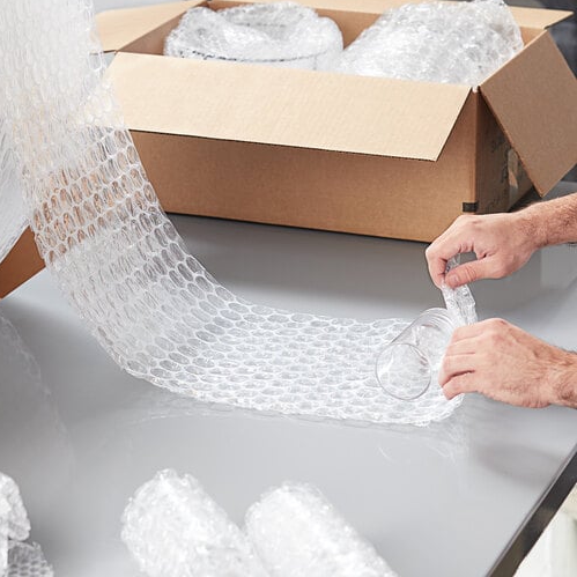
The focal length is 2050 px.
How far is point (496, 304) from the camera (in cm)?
228.4
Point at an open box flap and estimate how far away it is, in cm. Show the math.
Position in the image: (288, 104)
Opposite edges: (118, 90), (455, 121)
Span in the image = √((455 - 118)² + (121 - 90)²) = 338 px
Actual span ≈ 38.6 cm
Depth = focal length · actual span / span in the image = 2050 · 38.6 / 338 = 234.1 cm
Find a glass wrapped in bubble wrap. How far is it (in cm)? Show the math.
Position in the image: (258, 36)
Opposite edges: (170, 34), (341, 38)
Span in the image = √((341 - 170)² + (38 - 34)²) = 171 px
Actual span ≈ 21.8 cm
Depth = focal length · actual span / span in the image = 2050 · 21.8 / 171 = 261.3 cm
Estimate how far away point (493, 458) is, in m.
2.001
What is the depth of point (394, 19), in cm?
258.8
